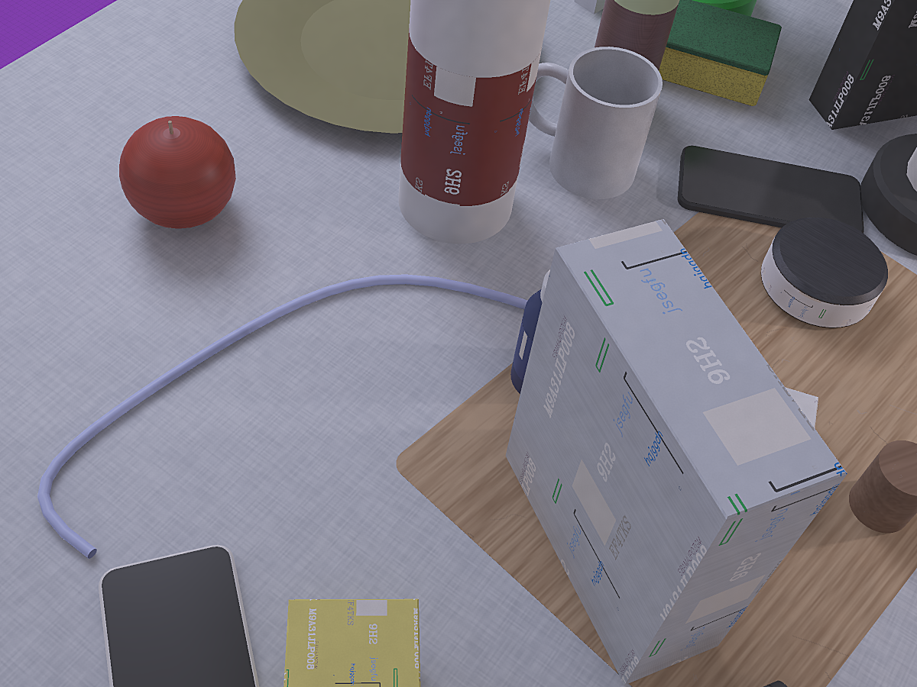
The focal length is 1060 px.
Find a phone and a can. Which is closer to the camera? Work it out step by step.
Phone: at (765, 189), depth ≈ 84.6 cm
Can: at (824, 272), depth ≈ 75.9 cm
Compare the depths: 75.9 < 84.6
Closer: can
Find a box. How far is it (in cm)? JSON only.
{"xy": [659, 449], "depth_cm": 47.9}
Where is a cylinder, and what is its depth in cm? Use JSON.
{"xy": [887, 488], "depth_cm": 64.4}
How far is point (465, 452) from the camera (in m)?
0.68
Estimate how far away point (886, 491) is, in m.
0.65
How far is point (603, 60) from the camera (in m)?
0.81
